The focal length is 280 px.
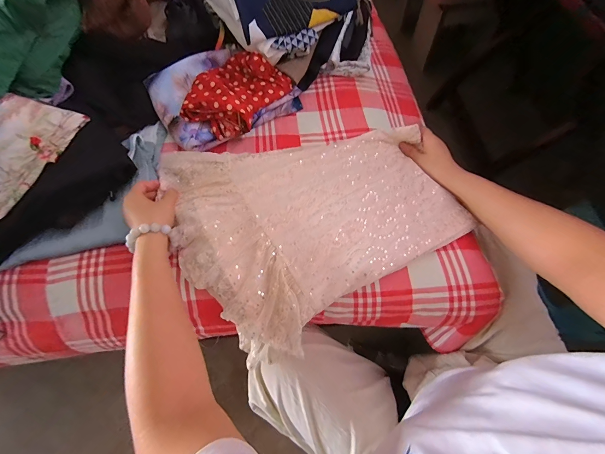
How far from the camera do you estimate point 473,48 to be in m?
1.145

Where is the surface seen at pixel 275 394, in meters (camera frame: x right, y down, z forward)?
(-0.044, 0.274, 0.462)

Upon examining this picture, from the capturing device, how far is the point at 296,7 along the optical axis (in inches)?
20.84

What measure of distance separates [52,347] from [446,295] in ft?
2.075

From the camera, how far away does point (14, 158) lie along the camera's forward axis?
0.428m

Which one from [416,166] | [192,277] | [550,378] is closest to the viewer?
[550,378]

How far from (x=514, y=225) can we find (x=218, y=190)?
1.466ft

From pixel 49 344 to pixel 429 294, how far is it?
60.9 cm

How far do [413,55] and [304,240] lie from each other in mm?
1453

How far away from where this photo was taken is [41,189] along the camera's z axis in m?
0.433

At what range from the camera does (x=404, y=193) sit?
1.519 feet

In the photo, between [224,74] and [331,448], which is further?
[224,74]

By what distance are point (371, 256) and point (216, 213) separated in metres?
0.239

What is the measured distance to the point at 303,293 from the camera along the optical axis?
0.397 metres

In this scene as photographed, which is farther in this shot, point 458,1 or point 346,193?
point 458,1

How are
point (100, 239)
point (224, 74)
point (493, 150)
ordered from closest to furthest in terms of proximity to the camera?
point (100, 239)
point (224, 74)
point (493, 150)

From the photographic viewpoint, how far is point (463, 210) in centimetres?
47.7

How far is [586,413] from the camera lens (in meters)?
0.207

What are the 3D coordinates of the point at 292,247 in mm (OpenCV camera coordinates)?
(-15, 30, 416)

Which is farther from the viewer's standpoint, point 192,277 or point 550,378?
point 192,277

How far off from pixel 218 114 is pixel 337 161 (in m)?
0.226

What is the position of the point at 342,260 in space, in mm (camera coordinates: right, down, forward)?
(57, 48, 407)

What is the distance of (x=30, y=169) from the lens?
43.2cm
